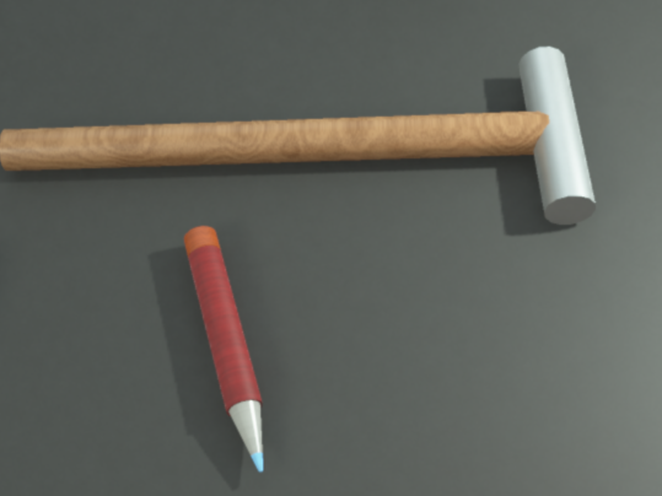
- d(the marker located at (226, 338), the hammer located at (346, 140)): 139 millimeters
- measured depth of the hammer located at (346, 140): 543 millimeters
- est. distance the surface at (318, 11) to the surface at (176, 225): 191 millimeters
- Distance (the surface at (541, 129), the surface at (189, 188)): 202 millimeters
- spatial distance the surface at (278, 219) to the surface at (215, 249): 47 millimeters
